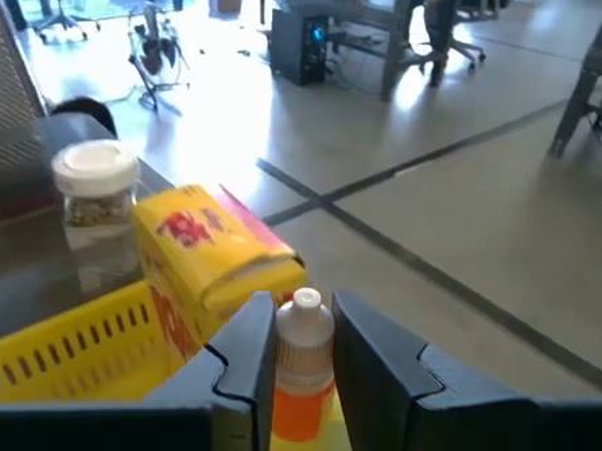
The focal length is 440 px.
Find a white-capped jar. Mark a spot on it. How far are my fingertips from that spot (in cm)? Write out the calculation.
Where the fingertips would meet: pixel (311, 313), depth ≈ 10.9 cm
White-capped jar: pixel (97, 166), depth ≈ 23.4 cm
Ahead = object depth − fingertip depth = 23.4 − 10.9 = 12.5 cm
Right of the fingertips ≈ -10.3 cm
Down from the fingertips ≈ -5.7 cm
Straight-line distance = √(ahead² + right² + down²) = √(12.5² + (-10.3)² + (-5.7)²) = 17.2 cm
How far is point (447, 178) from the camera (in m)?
2.226
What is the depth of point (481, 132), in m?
2.698
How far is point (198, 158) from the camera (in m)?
2.368
